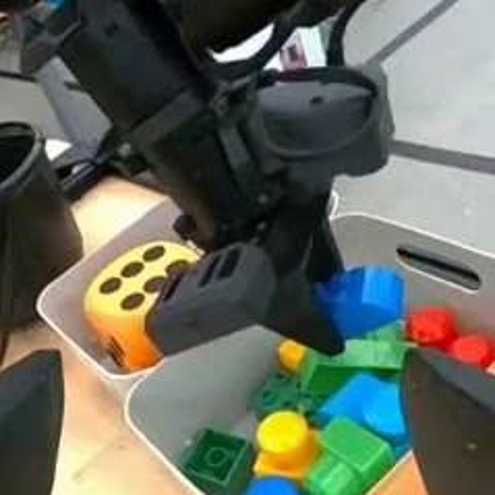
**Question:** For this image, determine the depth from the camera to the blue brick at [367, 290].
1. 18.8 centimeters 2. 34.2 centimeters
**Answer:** 2

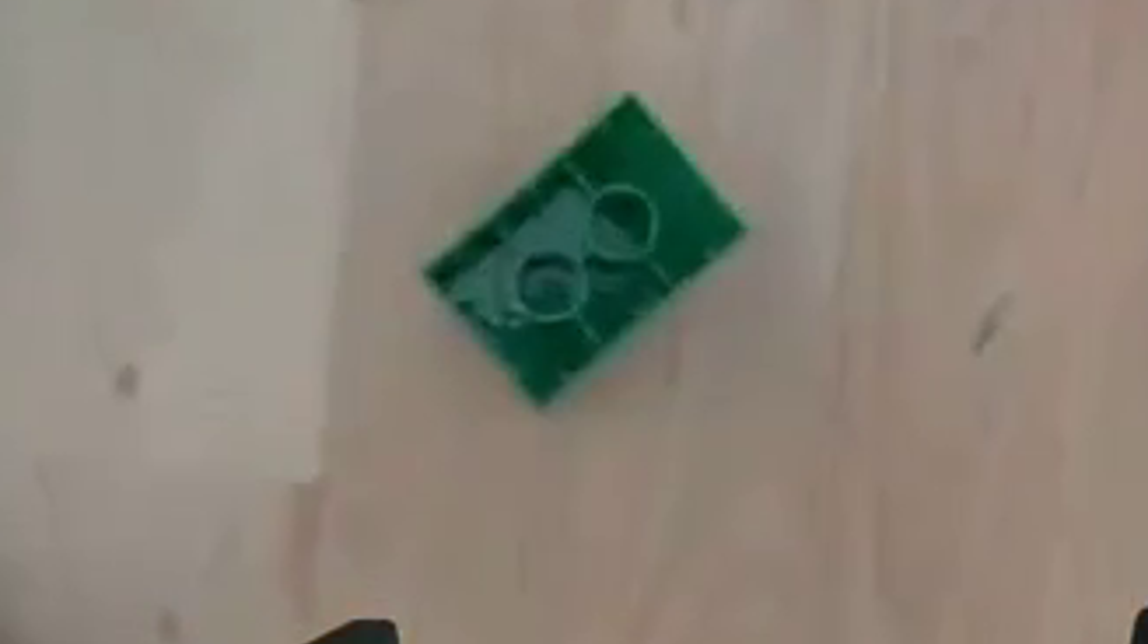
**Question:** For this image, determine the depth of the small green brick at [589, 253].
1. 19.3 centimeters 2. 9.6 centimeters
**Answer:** 1

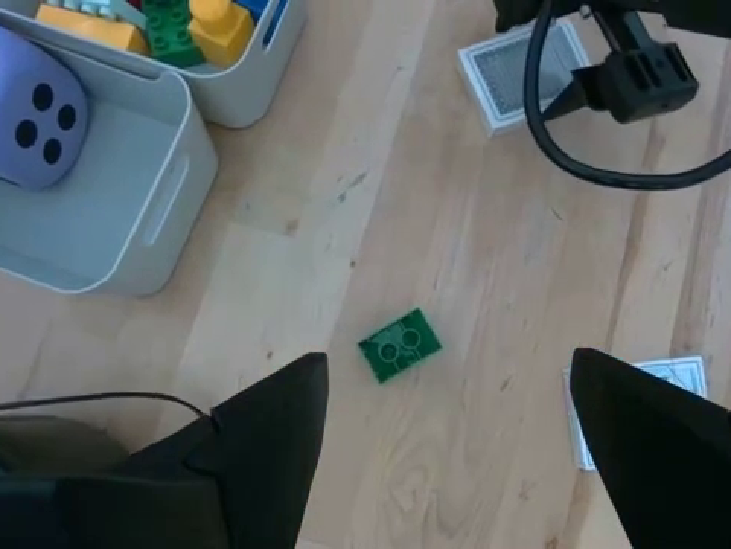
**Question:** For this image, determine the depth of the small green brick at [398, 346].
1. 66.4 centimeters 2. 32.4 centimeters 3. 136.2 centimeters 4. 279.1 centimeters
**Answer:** 2

